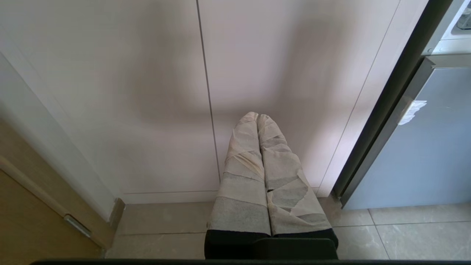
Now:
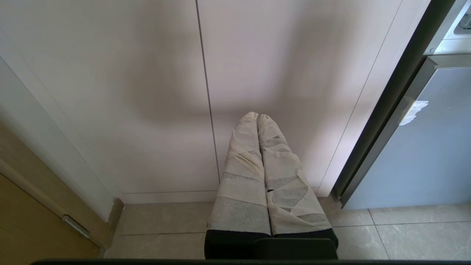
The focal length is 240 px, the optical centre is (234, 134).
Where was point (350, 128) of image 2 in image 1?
[350, 128]
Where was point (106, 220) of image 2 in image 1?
[107, 220]
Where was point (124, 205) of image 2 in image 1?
[125, 205]
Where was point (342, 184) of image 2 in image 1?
[342, 185]
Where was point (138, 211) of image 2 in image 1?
[139, 211]
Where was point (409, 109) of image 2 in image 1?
[407, 109]
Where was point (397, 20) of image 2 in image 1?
[394, 20]
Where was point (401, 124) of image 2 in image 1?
[400, 124]
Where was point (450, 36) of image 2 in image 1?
[448, 37]
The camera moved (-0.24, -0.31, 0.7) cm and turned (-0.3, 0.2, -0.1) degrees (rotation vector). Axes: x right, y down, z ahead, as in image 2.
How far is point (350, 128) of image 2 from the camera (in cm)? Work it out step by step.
In image 1: (350, 128)
Lens distortion: small
With the camera's turn undone = (350, 128) rotated by (0.3, -0.2, 0.1) degrees = (349, 127)
Parallax in x = 349 - 350 = -1 px, too small to triangulate
Estimated depth: about 84.2 cm
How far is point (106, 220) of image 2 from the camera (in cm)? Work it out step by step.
In image 1: (107, 220)
Lens distortion: small
With the camera's turn undone = (107, 220) rotated by (0.3, -0.2, 0.1) degrees = (106, 219)
Parallax in y = 219 - 220 = -1 px, too small to triangulate
Estimated depth: about 104.7 cm
